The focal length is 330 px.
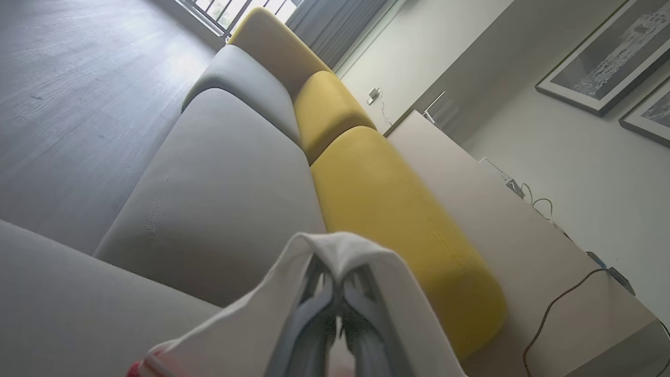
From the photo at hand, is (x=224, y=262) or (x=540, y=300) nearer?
(x=224, y=262)

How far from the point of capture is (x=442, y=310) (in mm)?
794

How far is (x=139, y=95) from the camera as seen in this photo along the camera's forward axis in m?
1.529

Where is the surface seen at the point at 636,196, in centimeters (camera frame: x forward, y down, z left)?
(113.6, 2.7, -106.5)

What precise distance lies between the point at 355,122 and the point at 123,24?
1.487m

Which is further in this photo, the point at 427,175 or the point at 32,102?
the point at 427,175

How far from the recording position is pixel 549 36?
1829mm

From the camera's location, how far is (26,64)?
3.675 ft

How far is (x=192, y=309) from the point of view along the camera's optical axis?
50.3 centimetres

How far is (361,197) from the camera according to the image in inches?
46.13

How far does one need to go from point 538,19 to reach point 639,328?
5.536 feet

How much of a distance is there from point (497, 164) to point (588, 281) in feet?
2.806

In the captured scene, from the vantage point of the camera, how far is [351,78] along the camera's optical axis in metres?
2.715

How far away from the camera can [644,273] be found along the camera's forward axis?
39.43 inches

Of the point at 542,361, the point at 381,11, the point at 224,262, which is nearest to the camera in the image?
the point at 224,262

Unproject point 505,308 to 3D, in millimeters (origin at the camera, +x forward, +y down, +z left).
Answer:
(861, 317, -451)

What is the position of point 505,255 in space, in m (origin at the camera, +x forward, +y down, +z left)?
(1.030, 0.210, -0.532)

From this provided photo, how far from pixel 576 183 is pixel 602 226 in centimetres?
21.6

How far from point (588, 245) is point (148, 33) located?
257.8 centimetres

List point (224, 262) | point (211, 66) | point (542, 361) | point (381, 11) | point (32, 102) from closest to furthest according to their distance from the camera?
point (224, 262) → point (542, 361) → point (32, 102) → point (211, 66) → point (381, 11)

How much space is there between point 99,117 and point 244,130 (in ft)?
1.796

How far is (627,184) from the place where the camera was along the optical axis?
1.175m

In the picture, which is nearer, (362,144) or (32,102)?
(32,102)
